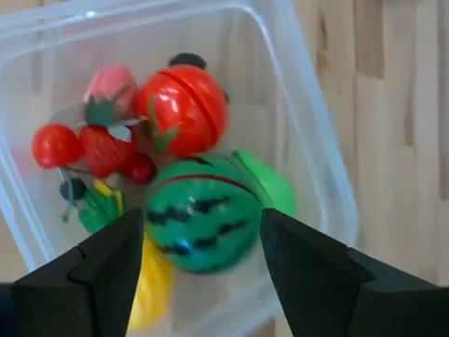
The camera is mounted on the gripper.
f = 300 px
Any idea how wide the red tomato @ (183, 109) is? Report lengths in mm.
52 mm.
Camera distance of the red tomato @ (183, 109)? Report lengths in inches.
6.4 in.
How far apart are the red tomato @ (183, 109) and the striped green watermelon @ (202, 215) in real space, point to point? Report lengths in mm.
58 mm.
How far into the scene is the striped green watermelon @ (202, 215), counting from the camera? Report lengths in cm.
15.2 cm.
